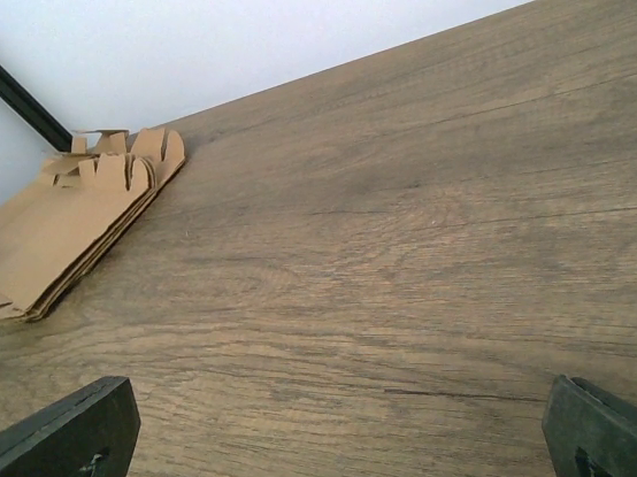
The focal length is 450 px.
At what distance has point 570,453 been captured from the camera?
3.51 inches

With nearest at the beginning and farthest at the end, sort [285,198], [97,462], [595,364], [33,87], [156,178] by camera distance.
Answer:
[97,462], [595,364], [285,198], [156,178], [33,87]

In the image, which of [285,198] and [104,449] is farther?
[285,198]

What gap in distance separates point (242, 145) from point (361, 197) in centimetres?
22.2

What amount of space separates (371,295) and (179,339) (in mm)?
156

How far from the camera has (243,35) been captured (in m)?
0.58

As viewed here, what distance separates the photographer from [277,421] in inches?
9.87

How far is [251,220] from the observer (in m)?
0.40

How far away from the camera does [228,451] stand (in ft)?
0.83

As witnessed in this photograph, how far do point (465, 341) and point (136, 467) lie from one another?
0.21 m

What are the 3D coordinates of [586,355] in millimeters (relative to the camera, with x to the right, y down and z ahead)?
(120, 53, 195)

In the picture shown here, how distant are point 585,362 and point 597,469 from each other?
130 millimetres

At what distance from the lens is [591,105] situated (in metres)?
0.30

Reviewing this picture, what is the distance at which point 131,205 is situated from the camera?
518mm

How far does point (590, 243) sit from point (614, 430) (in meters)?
0.18

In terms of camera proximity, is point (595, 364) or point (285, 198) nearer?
point (595, 364)

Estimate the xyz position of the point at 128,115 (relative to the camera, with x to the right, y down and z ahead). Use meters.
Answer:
(-0.319, -0.206, 0.760)

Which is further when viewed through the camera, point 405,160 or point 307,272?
point 405,160

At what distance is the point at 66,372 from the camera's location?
382 millimetres

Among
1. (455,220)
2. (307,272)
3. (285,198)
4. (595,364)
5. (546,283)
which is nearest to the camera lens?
(595,364)

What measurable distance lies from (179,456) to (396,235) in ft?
0.63

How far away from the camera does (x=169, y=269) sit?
414 mm

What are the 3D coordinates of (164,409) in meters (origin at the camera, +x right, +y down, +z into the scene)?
(-0.102, 0.114, 0.298)
